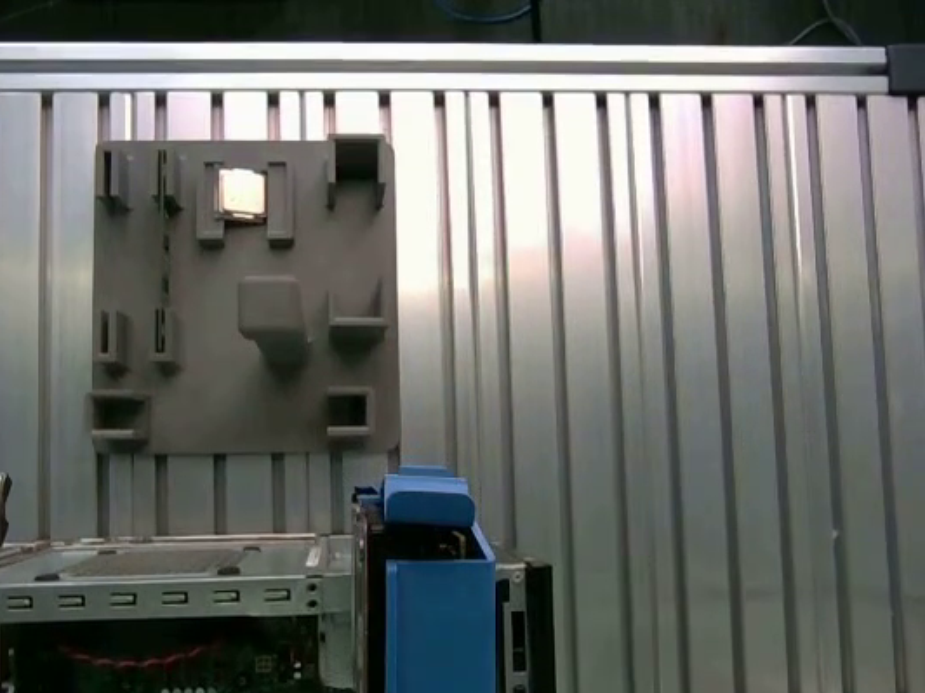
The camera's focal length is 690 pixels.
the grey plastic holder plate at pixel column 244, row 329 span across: 20.4 centimeters
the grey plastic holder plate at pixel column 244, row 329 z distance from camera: 33.0 centimeters
